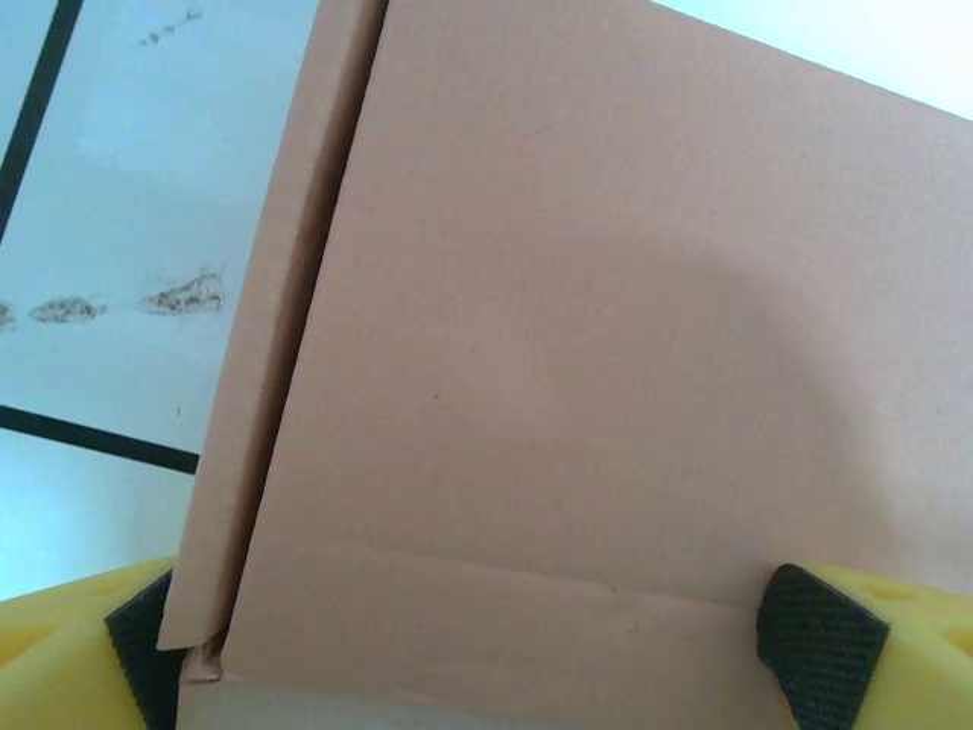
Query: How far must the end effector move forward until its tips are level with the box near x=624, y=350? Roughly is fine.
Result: 0.01m
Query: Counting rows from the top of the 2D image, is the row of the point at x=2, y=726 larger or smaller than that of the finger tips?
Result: Larger
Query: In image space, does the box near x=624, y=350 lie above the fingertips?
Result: Yes
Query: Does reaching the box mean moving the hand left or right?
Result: Right
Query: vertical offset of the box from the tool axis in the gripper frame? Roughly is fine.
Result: 0.04m up
